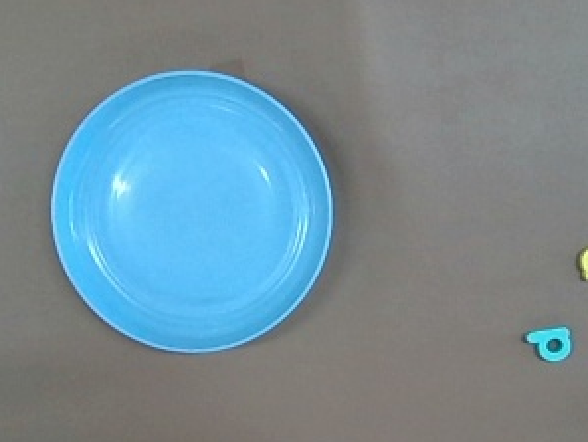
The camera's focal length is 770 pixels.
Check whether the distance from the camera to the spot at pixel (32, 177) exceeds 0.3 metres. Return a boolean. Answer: True
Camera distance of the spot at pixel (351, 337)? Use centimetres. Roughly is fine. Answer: About 57 centimetres from the camera.
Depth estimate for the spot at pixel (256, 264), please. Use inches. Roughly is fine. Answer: The camera is 22 inches from the spot at pixel (256, 264).
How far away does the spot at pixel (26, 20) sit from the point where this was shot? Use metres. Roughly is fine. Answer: Depth: 0.56 metres.
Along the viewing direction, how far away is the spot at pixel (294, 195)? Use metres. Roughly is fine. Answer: 0.56 metres or so.
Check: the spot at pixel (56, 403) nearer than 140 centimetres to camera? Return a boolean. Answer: True
